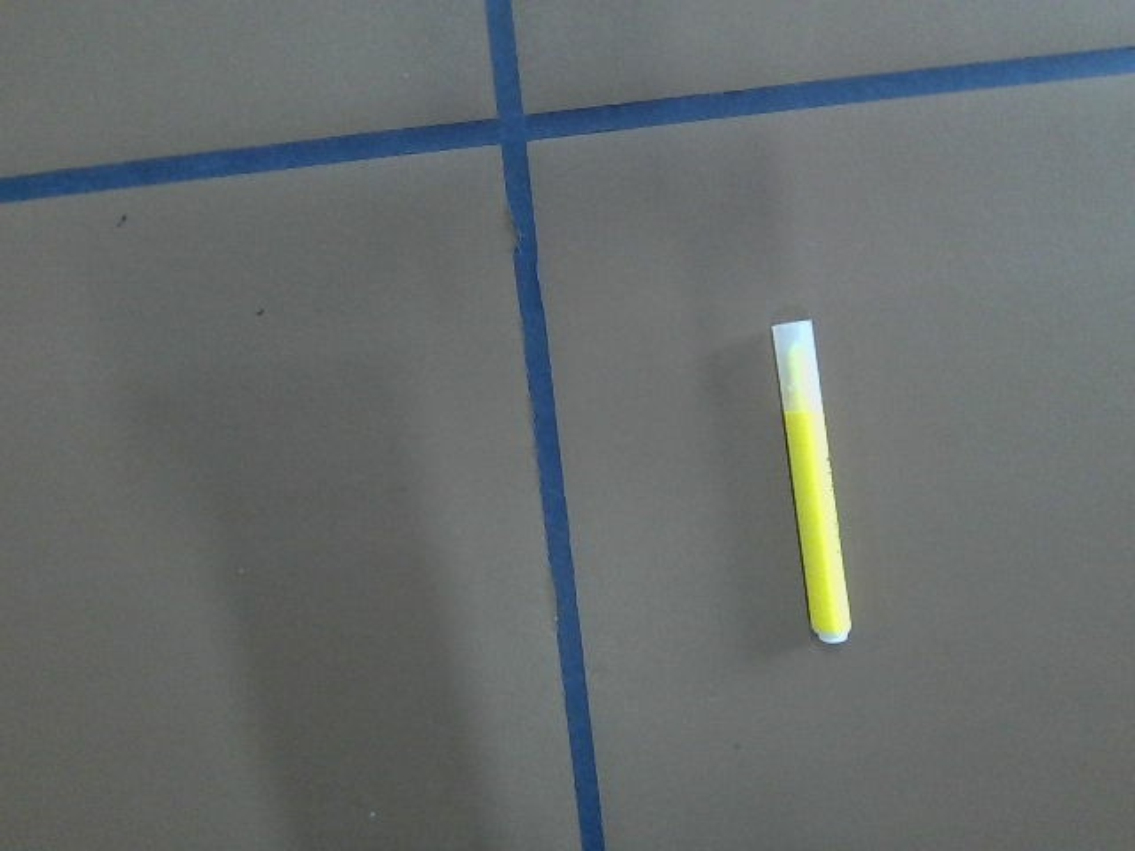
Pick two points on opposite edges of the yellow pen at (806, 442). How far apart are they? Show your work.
True size ~ 13.4 cm
Edge pixels: (791, 323), (833, 643)
Size in pixels = sqrt((833 - 791)**2 + (643 - 323)**2) = 323 px
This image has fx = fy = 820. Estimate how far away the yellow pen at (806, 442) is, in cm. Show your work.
Depth = focal length * true size / size in pixels = 820 * 13.4 / 323 = 34.0 cm
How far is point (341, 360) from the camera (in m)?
0.334
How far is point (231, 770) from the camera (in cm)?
35.1
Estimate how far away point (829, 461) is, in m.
0.340
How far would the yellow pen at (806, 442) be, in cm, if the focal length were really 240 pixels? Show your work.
Depth = focal length * true size / size in pixels = 240 * 13.4 / 323 = 10.0 cm
